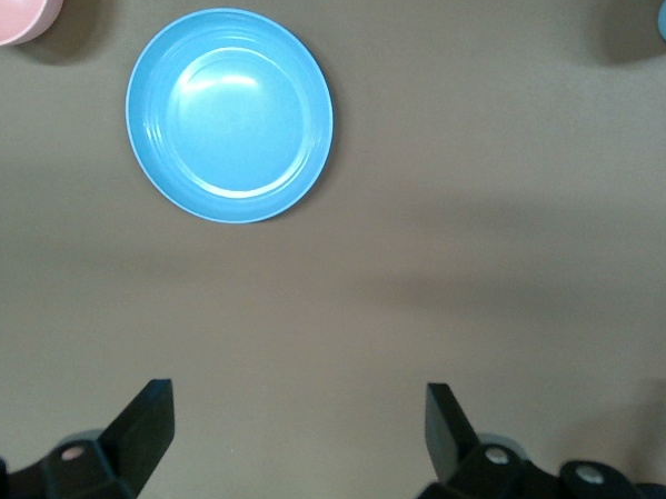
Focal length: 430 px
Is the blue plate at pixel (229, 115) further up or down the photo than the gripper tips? up
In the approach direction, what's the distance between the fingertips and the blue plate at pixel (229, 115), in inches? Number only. 11.2
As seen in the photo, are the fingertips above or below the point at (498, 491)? above
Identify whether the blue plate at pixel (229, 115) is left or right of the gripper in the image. left
